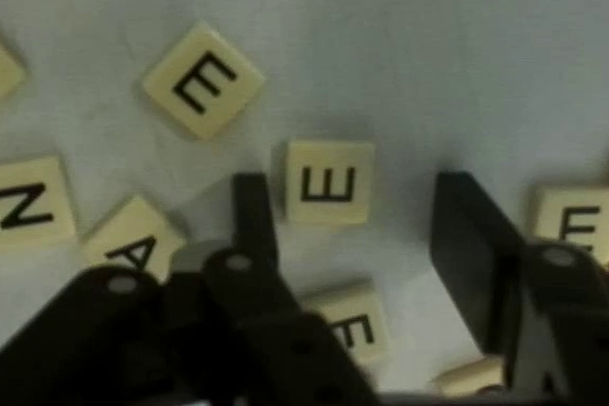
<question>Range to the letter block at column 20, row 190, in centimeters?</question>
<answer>16.4 centimeters</answer>
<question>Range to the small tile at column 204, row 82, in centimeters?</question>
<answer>15.7 centimeters</answer>
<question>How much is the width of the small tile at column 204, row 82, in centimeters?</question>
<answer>1.9 centimeters</answer>
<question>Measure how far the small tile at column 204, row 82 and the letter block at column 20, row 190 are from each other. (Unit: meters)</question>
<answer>0.045 meters</answer>
